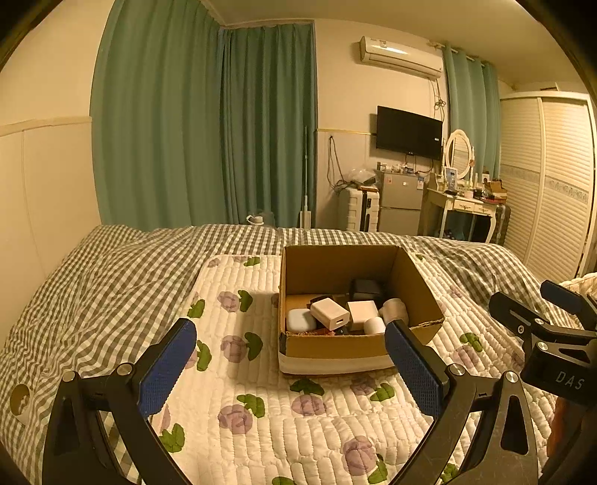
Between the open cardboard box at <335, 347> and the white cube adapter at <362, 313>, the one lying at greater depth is the white cube adapter.
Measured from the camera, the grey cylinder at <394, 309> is 330 mm away.
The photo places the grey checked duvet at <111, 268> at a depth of 345 mm.
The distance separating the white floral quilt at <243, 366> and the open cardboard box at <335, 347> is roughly 138 mm.
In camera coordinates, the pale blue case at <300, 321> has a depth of 352 mm.
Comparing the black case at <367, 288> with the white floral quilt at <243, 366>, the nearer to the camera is the white floral quilt.
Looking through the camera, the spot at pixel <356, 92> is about 1712 mm away.
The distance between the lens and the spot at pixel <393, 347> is 95 mm.
